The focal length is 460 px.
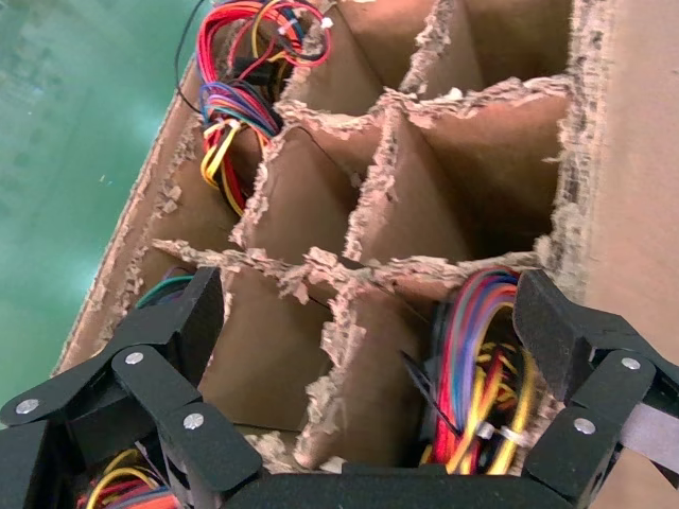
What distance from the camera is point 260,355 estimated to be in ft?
0.884

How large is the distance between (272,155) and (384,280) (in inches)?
4.18

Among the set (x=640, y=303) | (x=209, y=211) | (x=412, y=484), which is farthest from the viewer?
(x=209, y=211)

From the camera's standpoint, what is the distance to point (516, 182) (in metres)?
0.261

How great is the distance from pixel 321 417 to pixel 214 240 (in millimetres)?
179

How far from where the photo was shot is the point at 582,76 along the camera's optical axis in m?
0.178

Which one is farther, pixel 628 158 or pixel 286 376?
pixel 286 376

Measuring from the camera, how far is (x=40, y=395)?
0.097 meters

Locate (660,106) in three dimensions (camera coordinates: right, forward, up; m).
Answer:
(0.124, 0.177, 0.057)

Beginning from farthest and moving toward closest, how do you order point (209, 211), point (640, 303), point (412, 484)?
point (209, 211) → point (640, 303) → point (412, 484)

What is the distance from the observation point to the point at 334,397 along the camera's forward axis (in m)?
0.203

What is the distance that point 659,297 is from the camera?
0.513 ft

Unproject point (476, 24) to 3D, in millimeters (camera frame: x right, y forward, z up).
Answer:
(78, 262, 131)

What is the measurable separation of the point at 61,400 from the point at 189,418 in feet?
0.099

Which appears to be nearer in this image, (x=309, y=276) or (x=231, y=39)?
(x=309, y=276)

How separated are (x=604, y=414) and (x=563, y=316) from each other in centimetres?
4.1

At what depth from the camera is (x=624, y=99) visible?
0.558 ft

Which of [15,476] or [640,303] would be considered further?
[640,303]

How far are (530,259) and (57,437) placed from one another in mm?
157

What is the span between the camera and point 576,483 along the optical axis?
0.237 feet

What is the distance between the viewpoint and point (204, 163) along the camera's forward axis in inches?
11.78

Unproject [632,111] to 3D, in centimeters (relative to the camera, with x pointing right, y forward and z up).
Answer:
(10.9, 17.0, 5.3)

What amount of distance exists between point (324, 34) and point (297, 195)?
4.03 inches
